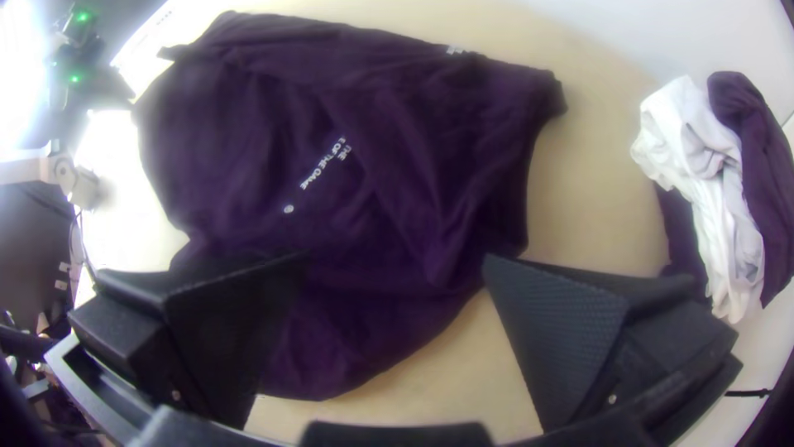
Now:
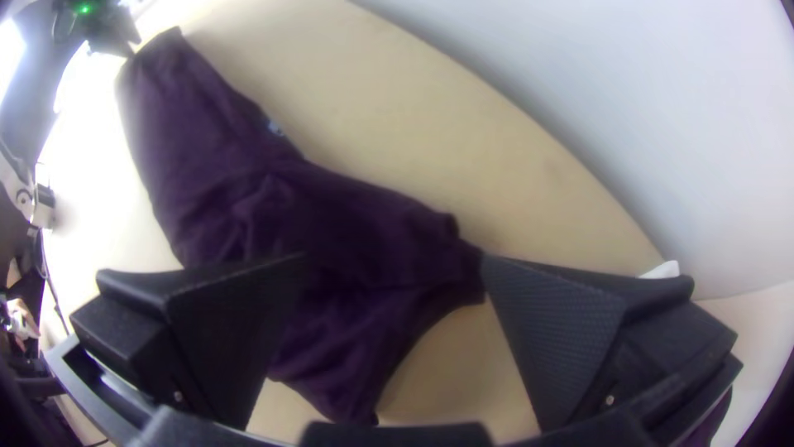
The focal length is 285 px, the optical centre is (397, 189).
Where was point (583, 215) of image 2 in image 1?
[606, 67]
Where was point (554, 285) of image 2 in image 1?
on the gripper
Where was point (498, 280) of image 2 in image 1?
on the gripper
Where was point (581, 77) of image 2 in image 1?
out of view
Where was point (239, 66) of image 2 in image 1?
[311, 14]
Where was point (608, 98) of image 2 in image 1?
out of view
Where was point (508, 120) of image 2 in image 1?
[528, 17]
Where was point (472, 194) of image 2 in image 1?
[525, 54]
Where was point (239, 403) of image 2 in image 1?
on the gripper
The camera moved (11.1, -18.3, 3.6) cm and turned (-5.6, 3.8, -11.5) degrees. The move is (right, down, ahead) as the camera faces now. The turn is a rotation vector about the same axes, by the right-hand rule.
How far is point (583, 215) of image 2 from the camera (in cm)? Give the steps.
Match in image 1: (606, 67)
Lens distortion: too large to triangulate
Depth ~ 28.5 cm
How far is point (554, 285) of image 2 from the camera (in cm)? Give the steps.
Match in image 1: it moves with the camera, so can't triangulate
Depth ~ 6.1 cm
